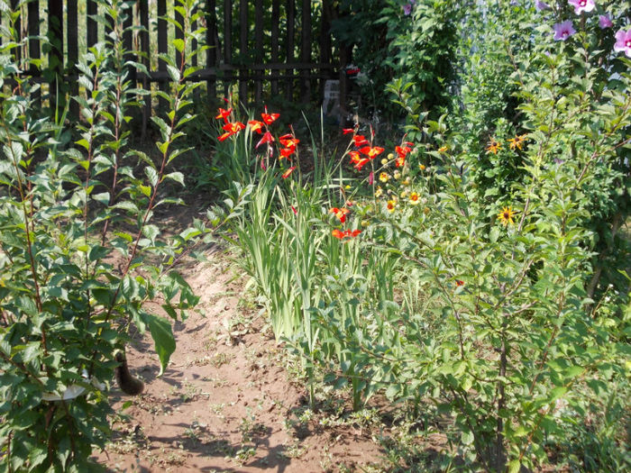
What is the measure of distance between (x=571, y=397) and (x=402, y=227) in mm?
753

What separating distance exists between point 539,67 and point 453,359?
89.1 inches

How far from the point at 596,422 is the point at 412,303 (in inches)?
43.8

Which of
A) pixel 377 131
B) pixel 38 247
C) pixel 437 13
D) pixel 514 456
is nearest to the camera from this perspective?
pixel 38 247

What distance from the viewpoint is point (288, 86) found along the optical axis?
21.4 feet

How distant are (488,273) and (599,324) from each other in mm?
612

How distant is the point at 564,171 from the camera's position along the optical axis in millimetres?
2504

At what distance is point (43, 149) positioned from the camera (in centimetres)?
550

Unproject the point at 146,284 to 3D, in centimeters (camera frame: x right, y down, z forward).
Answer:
(-57, 16, 205)

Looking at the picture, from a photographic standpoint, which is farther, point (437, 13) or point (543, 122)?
point (437, 13)

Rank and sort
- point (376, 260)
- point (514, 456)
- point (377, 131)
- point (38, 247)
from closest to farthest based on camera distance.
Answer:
point (38, 247)
point (514, 456)
point (376, 260)
point (377, 131)

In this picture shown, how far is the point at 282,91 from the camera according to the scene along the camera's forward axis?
22.3 feet

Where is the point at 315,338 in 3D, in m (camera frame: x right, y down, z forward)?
(0.00, 0.45, 2.66)

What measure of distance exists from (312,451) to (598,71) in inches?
94.4

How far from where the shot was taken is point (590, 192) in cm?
310

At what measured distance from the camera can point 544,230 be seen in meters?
2.18

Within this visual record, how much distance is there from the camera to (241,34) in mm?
6297

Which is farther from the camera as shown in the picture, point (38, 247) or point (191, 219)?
point (191, 219)

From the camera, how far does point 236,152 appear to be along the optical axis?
14.2 feet

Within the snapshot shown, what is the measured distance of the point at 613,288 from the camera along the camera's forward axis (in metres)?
3.39

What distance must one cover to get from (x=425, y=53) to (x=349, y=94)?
1669mm

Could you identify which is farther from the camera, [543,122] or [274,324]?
[274,324]

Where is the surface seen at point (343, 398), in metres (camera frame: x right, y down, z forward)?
(0.13, 0.73, 2.73)
